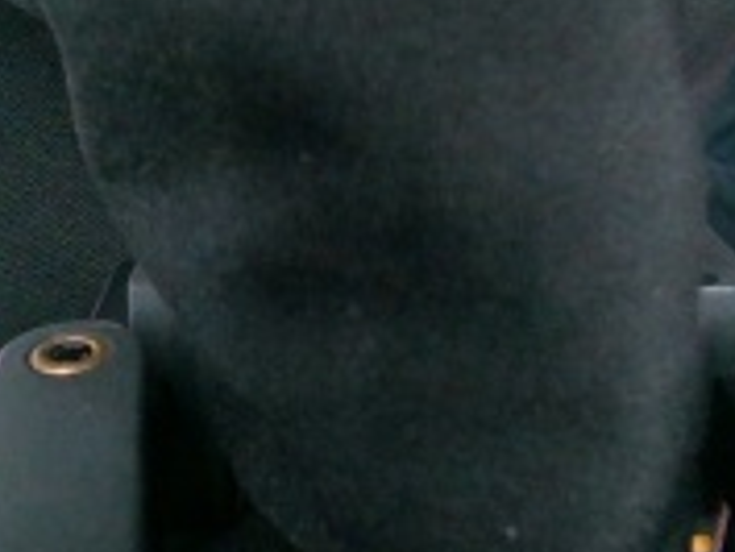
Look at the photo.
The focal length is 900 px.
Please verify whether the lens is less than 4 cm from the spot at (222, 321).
No
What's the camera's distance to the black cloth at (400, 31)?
Close to 6.2 cm.
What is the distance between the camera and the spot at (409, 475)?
Estimated at 7.0 cm.
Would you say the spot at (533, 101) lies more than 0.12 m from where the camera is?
No
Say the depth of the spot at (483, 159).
Its depth is about 6.4 cm.
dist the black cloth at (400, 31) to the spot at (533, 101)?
They're about 1.1 cm apart.
